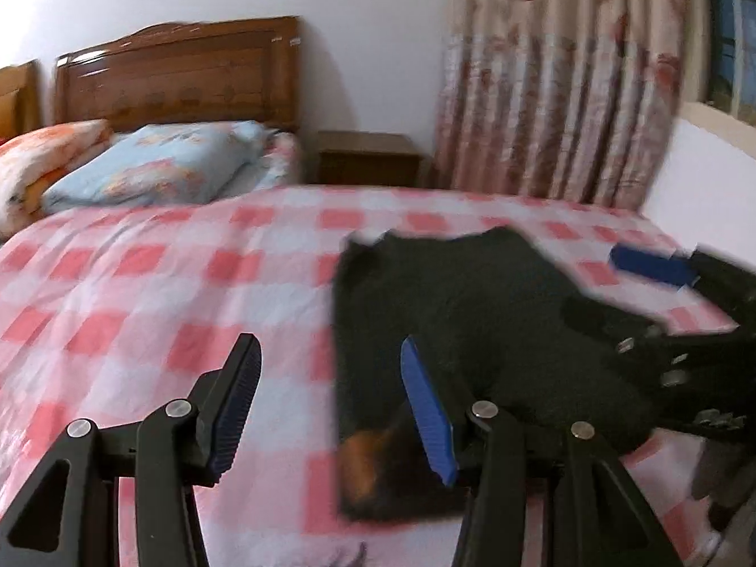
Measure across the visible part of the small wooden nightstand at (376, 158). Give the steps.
Actual size ≈ 45.0 cm
Edge pixels: (319, 157), (420, 160)
Size in the image = sqrt((420 - 319)^2 + (160 - 157)^2) = 101 px
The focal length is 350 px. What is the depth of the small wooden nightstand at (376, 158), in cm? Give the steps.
Depth = focal length * actual size / size in the image = 350 * 45.0 / 101 = 155.9 cm
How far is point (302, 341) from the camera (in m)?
0.27
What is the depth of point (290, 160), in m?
1.31
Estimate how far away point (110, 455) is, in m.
0.06
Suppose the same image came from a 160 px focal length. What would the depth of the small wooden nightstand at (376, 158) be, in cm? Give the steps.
Depth = focal length * actual size / size in the image = 160 * 45.0 / 101 = 71.3 cm
